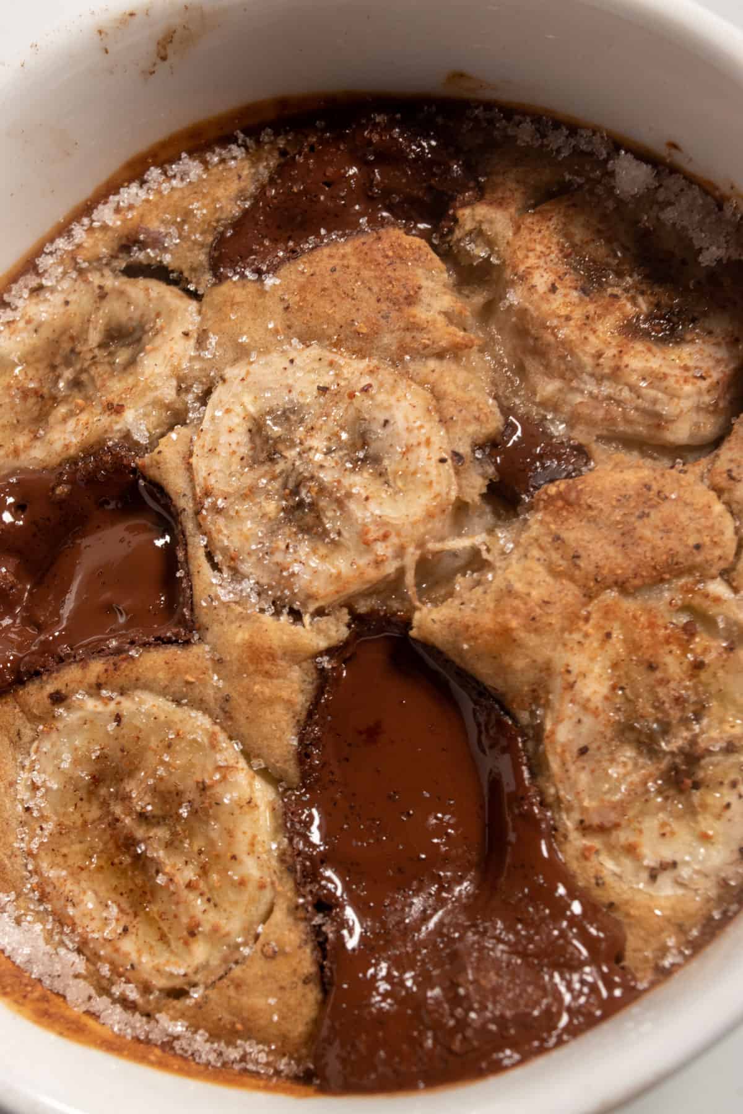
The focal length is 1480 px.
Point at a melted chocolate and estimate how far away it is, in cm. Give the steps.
Pixel: (436, 881)
Edge pixels: (372, 637), (489, 1072)
Span in pixels = sqrt((489 - 372)^2 + (1072 - 637)^2) = 450 px
Real span ≈ 5.1 cm
Distance from the camera = focal length * real span / span in pixels = 1480 * 5.1 / 450 = 16.8 cm
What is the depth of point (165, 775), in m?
0.172
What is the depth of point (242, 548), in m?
0.174
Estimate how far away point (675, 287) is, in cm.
18.1
